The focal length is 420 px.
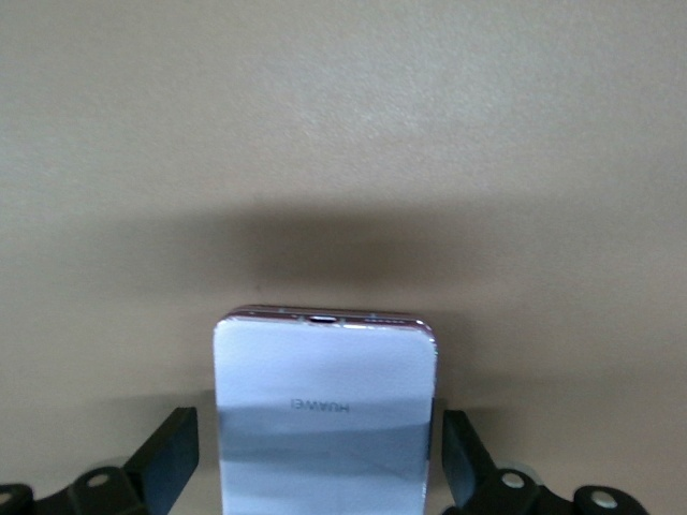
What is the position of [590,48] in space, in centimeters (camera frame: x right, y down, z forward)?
(7.4, -6.5, 12.5)

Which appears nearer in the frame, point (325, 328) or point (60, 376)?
point (325, 328)

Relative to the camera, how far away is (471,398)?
15.1cm

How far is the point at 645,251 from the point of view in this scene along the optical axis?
0.136 m

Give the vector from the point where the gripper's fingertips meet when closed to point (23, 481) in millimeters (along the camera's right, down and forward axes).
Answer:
(-123, 28, 6)

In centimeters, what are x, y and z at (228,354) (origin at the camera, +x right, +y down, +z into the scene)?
(-4.0, 3.1, 13.9)

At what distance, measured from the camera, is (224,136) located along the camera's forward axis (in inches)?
5.39

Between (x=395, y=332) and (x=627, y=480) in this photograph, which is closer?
(x=395, y=332)

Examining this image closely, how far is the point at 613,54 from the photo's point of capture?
0.410 ft

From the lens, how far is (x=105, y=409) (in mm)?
161

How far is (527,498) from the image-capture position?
97mm

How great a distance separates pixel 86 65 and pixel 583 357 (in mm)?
195

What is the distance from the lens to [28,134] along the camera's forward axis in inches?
5.54

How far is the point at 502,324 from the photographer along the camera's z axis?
0.473ft

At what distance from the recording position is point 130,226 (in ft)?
0.476

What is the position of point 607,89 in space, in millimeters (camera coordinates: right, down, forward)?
(80, -53, 127)

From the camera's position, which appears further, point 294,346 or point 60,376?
point 60,376

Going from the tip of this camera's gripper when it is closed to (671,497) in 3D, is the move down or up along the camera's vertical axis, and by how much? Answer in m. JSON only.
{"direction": "down", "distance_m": 0.024}

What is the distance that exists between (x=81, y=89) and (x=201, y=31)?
0.149 ft

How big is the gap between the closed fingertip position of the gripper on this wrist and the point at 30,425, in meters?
0.116

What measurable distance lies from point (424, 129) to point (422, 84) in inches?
0.54

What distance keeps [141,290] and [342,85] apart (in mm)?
100

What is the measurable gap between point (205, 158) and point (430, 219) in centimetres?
7.8

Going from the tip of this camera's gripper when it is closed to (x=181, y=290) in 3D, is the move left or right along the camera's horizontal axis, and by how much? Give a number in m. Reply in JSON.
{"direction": "left", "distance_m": 0.049}
